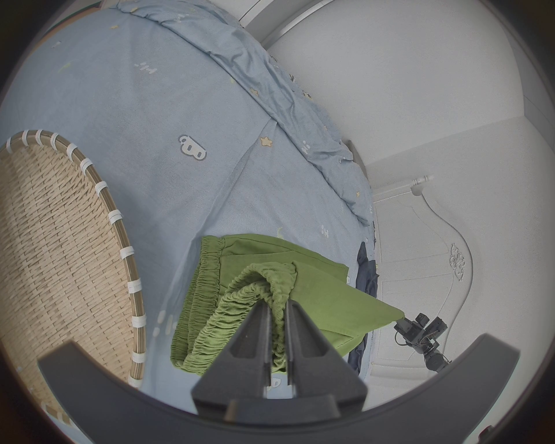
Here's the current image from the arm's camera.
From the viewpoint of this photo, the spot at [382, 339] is 64 cm away.
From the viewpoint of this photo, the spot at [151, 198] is 15 cm away.
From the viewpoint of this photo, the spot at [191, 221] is 19 cm away.
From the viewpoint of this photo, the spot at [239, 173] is 27 cm away.
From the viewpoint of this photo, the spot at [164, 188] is 17 cm away.
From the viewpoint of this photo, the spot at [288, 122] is 41 cm away.
